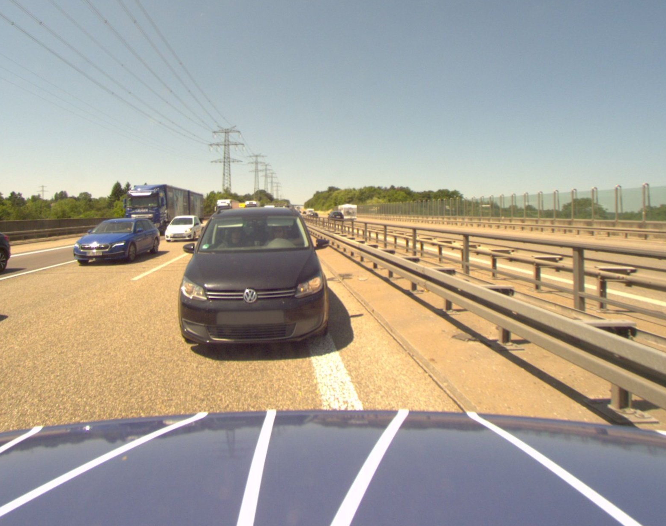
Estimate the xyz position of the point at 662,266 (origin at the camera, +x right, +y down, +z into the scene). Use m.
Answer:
(10.49, -0.04, 14.83)

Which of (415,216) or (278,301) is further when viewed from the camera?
(415,216)

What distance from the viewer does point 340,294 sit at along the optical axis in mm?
8029

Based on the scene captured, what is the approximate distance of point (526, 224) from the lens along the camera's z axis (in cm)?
3826

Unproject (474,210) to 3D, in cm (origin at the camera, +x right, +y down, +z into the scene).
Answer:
(1633, -664, 5015)

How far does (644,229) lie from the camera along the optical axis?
93.9 feet

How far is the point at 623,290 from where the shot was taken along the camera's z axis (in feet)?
18.4

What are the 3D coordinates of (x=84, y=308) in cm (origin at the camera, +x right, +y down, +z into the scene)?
(-461, 86, 666)

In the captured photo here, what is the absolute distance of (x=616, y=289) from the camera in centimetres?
575

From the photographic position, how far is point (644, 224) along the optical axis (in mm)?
28603

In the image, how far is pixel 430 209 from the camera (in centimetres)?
6371

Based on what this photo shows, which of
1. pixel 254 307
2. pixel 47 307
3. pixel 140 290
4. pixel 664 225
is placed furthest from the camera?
pixel 664 225

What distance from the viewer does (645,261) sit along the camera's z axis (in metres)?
16.1

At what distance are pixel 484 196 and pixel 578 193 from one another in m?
14.0

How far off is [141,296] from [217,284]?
4422 millimetres

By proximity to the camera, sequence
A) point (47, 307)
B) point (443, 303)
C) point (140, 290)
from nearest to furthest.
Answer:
point (443, 303)
point (47, 307)
point (140, 290)

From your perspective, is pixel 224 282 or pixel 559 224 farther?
pixel 559 224

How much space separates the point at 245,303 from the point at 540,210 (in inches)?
1554

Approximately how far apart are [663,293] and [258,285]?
508 centimetres

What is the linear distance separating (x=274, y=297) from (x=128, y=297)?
16.9 ft

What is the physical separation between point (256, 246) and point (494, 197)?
143 ft

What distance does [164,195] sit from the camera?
27519 millimetres

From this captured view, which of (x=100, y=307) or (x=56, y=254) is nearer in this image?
(x=100, y=307)
